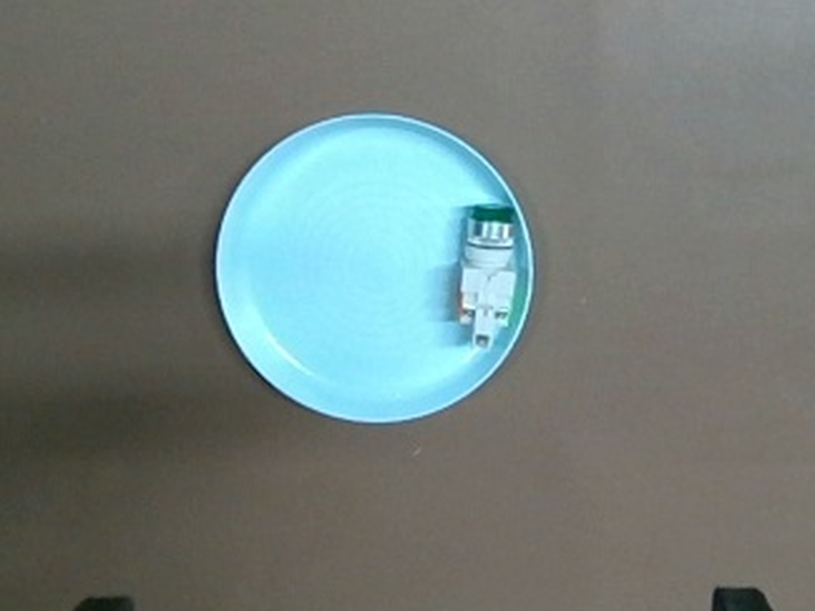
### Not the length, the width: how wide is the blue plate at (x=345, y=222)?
about 0.186 m

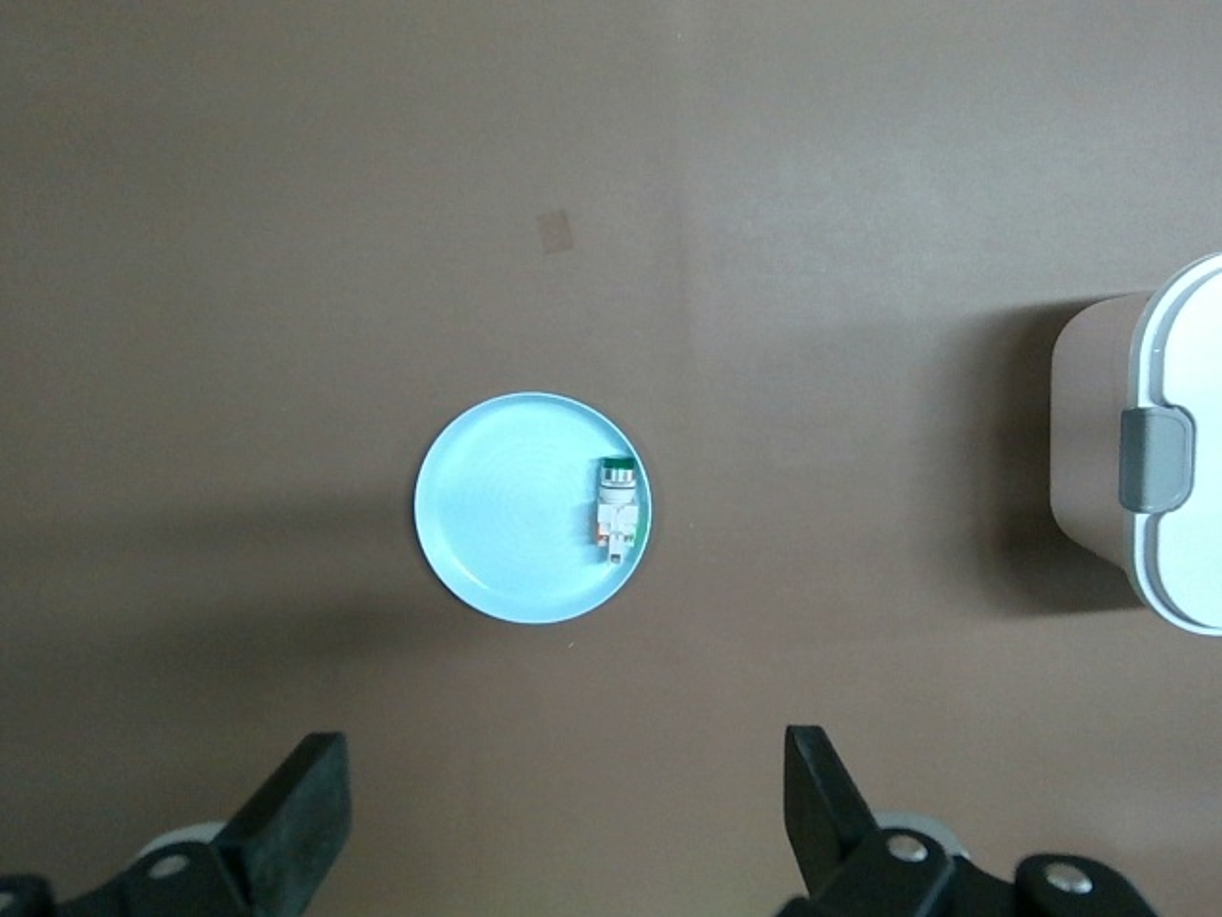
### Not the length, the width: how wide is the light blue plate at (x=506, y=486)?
about 0.185 m

